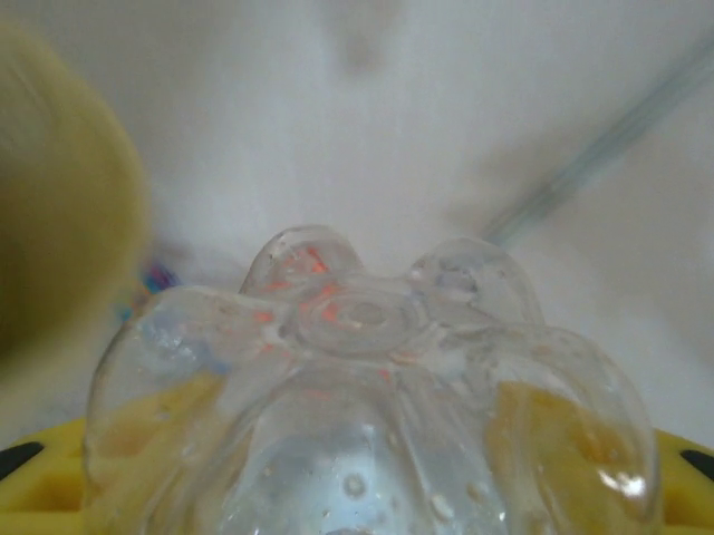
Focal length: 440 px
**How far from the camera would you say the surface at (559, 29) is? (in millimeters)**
about 500 mm

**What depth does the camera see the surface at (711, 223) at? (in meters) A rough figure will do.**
about 0.62 m

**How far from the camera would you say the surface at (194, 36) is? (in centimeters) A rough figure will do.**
about 36 cm

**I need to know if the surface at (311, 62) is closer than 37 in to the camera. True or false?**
true

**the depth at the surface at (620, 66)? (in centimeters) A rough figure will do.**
about 59 cm

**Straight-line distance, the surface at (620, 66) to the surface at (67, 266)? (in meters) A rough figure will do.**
about 0.69 m

